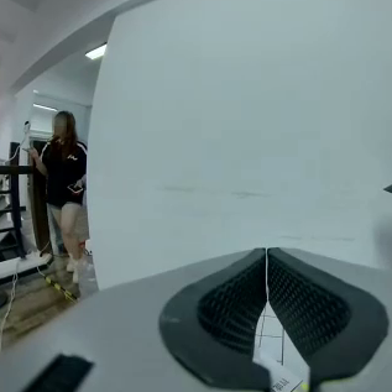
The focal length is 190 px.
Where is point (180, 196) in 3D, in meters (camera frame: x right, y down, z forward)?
(-0.070, 0.000, 0.849)

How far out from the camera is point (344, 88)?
0.446 meters

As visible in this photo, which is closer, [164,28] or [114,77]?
[164,28]

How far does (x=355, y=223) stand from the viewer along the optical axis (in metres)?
0.507

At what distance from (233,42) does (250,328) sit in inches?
35.64

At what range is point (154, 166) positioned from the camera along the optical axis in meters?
0.903

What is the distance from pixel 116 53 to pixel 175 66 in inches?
20.45

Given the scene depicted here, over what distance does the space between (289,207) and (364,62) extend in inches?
25.33

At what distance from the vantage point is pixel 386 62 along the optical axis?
13.07 inches

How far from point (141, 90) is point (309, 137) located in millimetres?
846

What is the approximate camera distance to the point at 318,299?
6.0 centimetres

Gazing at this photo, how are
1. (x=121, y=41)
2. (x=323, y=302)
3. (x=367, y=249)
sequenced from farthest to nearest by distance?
(x=121, y=41)
(x=367, y=249)
(x=323, y=302)

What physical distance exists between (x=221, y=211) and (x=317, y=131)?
48.2 cm

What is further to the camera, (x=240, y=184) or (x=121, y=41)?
(x=121, y=41)

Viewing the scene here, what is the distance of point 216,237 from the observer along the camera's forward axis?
78.5 cm

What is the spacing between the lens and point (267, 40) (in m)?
0.554

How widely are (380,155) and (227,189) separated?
59.9 centimetres

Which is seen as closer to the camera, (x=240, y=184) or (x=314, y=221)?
(x=314, y=221)

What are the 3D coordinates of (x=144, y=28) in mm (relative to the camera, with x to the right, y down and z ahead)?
(-383, -929, 871)

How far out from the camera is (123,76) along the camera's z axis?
38.01 inches

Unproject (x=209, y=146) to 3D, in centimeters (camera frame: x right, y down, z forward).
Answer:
(4.9, -19.8, 74.6)

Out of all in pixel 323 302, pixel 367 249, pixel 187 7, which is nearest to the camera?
pixel 323 302

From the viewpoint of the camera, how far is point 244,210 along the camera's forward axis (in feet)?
2.331
